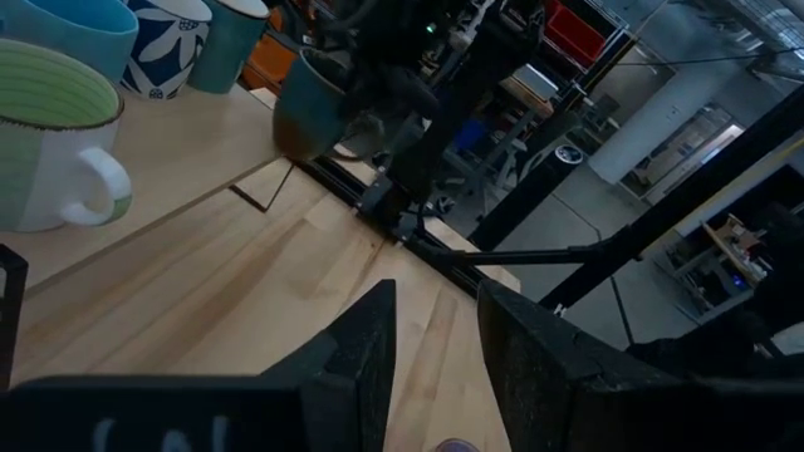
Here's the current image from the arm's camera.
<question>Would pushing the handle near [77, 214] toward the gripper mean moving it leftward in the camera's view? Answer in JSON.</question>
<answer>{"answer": "no"}</answer>
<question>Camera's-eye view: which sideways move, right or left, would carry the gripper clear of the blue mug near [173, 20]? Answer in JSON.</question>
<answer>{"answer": "right"}</answer>
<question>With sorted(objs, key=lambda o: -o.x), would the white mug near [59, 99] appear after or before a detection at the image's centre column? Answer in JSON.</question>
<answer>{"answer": "after"}</answer>
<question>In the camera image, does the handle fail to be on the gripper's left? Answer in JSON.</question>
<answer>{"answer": "no"}</answer>
